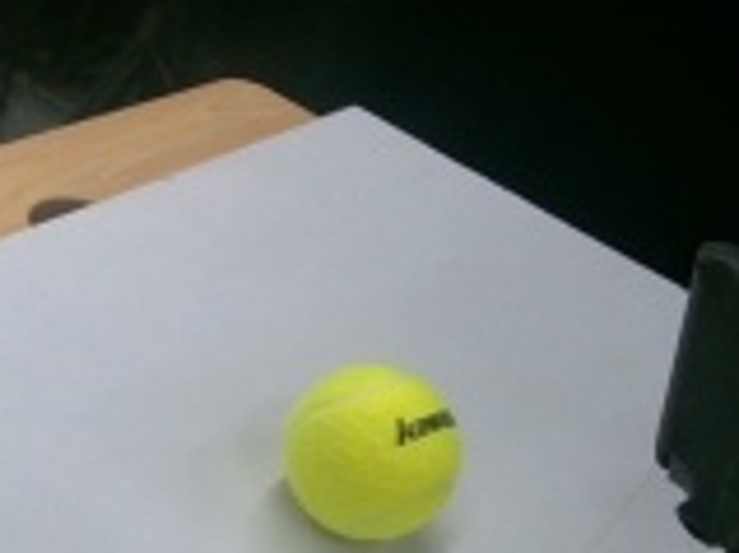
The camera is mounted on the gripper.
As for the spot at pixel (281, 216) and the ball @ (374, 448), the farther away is the spot at pixel (281, 216).
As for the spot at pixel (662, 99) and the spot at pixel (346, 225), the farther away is the spot at pixel (662, 99).
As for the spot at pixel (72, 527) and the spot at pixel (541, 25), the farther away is the spot at pixel (541, 25).
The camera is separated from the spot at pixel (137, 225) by 53.1 cm.
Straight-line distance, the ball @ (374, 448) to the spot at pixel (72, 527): 11.4 cm.
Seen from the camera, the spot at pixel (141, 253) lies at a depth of 51.0 cm.
